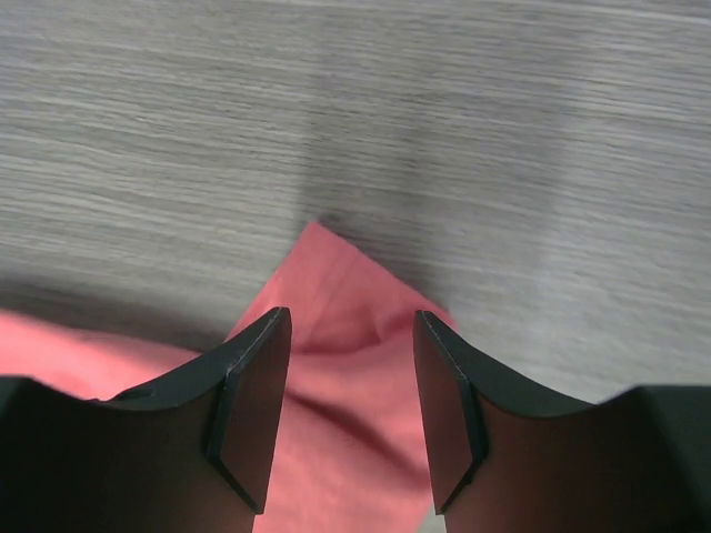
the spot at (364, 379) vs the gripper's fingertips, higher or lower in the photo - lower
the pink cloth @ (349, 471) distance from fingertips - 6.4 centimetres
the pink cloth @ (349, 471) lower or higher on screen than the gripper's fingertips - lower
